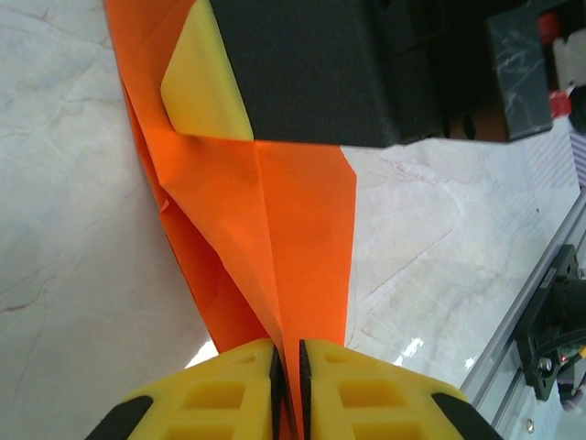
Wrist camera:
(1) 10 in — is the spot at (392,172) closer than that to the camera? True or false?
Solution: true
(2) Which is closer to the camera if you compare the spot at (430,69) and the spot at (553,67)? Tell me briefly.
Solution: The spot at (553,67) is closer to the camera.
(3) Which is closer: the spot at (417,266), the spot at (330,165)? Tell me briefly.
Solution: I'd say the spot at (330,165).
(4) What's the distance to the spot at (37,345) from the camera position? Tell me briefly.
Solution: 3.5 in, roughly.
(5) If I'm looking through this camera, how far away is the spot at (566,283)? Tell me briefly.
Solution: The depth is 13.6 in.
